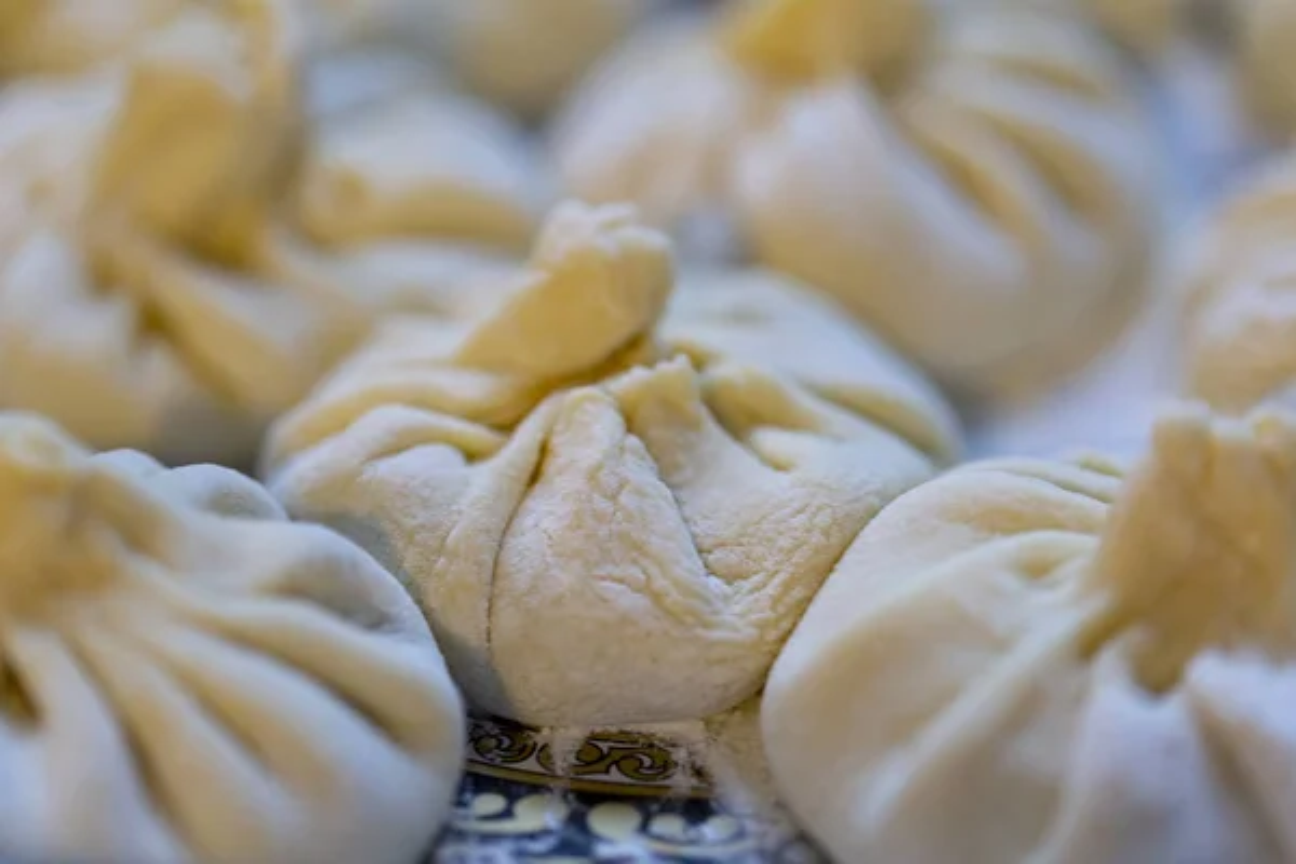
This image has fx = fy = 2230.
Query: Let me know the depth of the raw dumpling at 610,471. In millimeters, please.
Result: 233 millimeters
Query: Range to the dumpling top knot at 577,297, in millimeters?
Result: 246 millimeters
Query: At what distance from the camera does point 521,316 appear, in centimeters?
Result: 25 centimeters
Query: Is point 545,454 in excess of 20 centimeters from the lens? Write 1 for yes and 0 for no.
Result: 1
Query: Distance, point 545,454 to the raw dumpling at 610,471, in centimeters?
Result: 1 centimeter
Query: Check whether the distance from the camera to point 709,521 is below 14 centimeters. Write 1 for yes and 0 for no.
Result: 0
